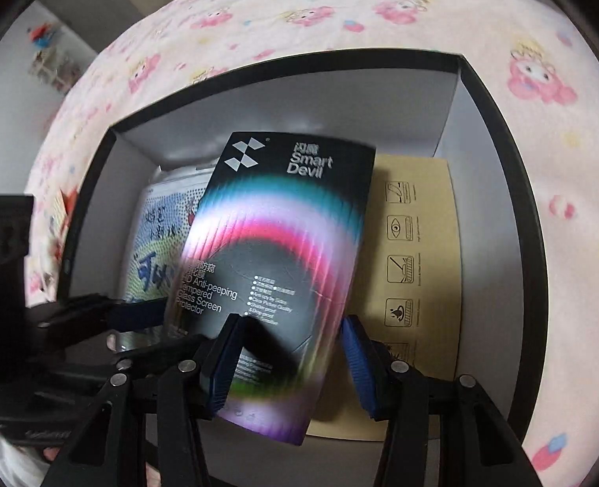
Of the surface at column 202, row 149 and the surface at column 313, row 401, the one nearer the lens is the surface at column 313, row 401.
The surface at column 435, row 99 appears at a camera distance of 12.1 centimeters.
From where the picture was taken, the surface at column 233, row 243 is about 12.7 centimeters away.
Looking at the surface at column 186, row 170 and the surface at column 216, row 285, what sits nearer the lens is the surface at column 216, row 285.
